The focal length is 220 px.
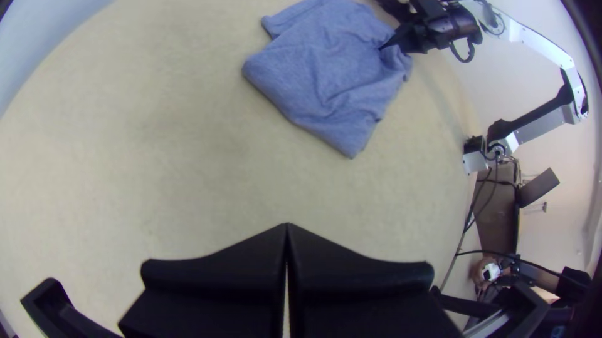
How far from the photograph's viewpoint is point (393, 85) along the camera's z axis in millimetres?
283

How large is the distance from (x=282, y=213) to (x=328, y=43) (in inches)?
9.39

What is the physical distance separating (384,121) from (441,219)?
0.217m

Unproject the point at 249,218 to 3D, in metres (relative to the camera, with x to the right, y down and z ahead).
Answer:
(-0.035, 0.044, 0.205)

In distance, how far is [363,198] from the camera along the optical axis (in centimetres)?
25.6

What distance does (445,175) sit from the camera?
0.340 metres

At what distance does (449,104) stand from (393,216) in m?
0.363

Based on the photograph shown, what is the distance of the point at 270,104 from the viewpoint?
0.230m

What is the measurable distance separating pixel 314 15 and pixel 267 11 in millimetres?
72

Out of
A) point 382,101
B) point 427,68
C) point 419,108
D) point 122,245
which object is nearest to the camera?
point 122,245

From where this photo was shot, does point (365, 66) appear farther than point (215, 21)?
Yes

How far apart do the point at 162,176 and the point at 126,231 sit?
67 mm

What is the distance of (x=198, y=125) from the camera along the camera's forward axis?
0.200 metres

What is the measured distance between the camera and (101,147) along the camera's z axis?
16.0cm

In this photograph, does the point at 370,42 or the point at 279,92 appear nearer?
the point at 279,92

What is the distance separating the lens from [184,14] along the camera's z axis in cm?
20.7

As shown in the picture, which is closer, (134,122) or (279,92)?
(134,122)

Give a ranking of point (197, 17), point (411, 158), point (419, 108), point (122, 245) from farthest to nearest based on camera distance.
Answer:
point (419, 108) > point (411, 158) > point (197, 17) > point (122, 245)

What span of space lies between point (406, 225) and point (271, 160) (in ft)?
0.725

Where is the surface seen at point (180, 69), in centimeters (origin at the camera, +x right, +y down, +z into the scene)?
(-11.6, -11.4, 19.9)

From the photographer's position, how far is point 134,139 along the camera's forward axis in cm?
17.4

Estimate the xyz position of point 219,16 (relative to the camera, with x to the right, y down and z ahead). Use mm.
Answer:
(-89, -210, 223)

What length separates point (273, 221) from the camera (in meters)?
0.213
